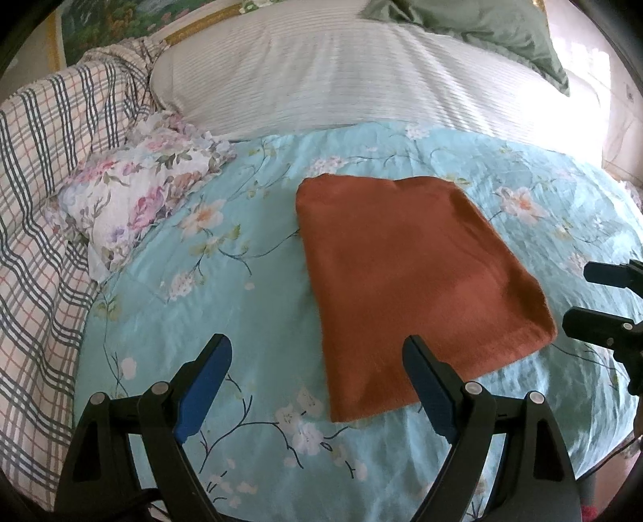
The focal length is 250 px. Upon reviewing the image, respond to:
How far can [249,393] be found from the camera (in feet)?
0.665

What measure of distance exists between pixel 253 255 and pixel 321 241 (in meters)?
0.104

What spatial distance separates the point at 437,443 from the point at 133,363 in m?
0.337

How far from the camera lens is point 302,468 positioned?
15.0 centimetres

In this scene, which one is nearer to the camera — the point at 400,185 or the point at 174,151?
the point at 400,185

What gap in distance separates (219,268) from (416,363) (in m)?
0.285

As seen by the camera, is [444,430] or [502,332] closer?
[444,430]

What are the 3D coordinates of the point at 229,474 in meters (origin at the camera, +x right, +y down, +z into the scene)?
(-0.074, 0.175, 0.149)

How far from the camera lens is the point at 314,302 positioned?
0.260 meters

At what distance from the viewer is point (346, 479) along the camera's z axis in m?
0.139

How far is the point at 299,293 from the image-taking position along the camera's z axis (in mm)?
273

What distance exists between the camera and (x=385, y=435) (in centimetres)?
16.1

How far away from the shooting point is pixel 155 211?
1.370 feet

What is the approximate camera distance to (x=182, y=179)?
0.453 m

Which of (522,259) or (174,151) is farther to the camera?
(174,151)

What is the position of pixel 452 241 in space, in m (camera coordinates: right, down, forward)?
(0.152, -0.031, 0.247)

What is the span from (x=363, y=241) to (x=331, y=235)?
38 millimetres

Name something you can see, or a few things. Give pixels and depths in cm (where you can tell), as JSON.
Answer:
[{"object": "plaid blanket", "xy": [35, 200]}, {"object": "long white pinstriped pillow", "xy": [362, 76], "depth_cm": 41.6}, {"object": "green pillow", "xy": [487, 25]}, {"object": "aqua floral bedsheet", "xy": [250, 305], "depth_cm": 27.2}]
